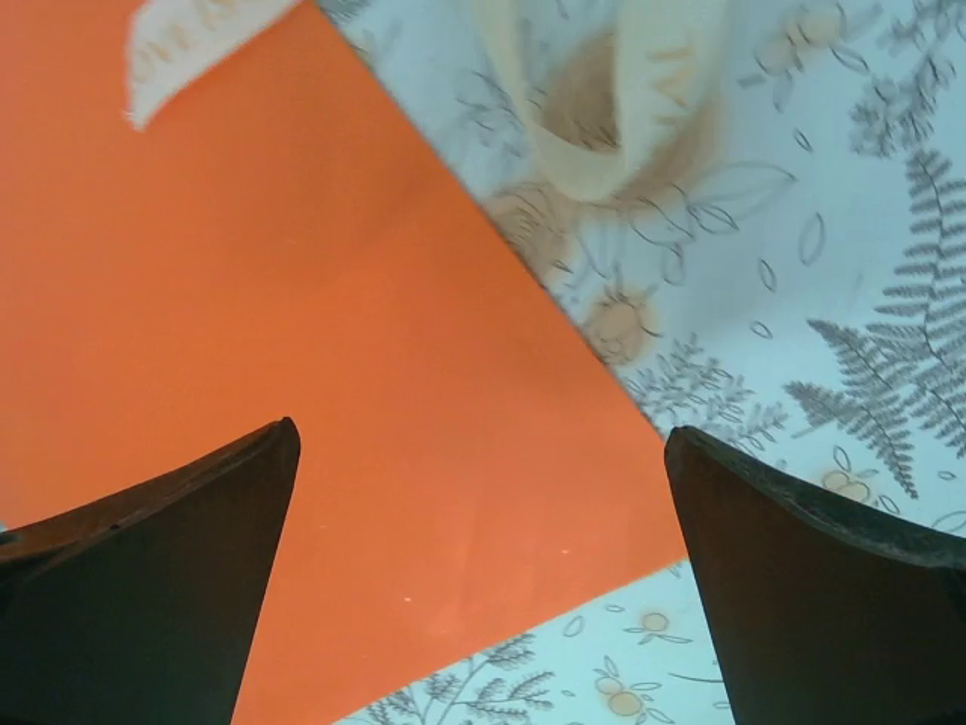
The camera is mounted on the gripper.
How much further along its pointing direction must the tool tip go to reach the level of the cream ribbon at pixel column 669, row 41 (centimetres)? 5.3
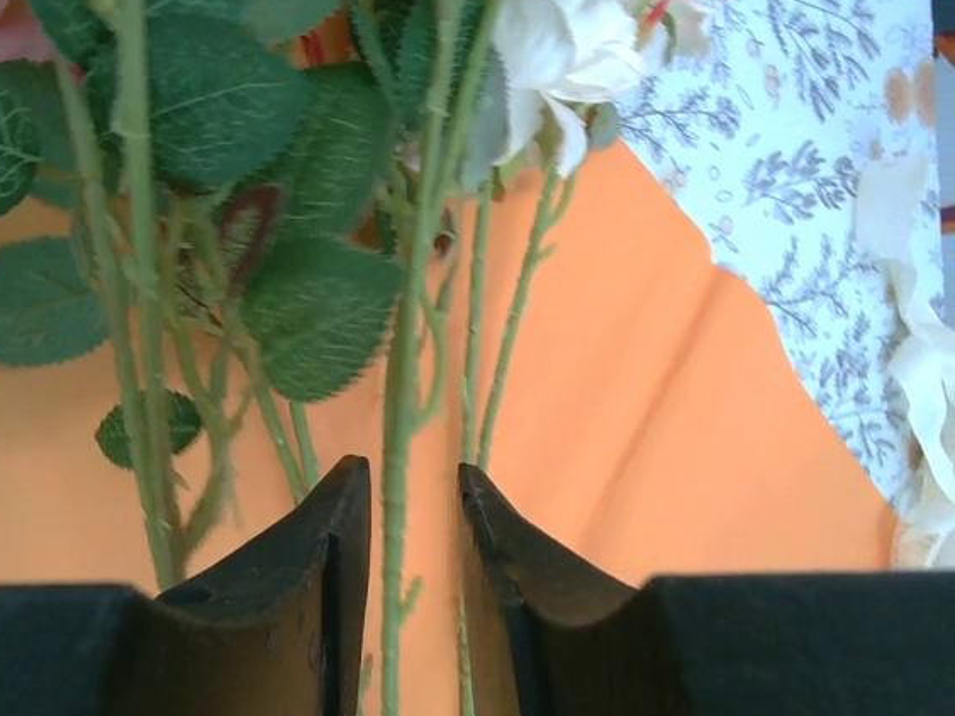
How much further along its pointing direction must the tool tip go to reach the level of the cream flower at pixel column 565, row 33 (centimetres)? 9.2
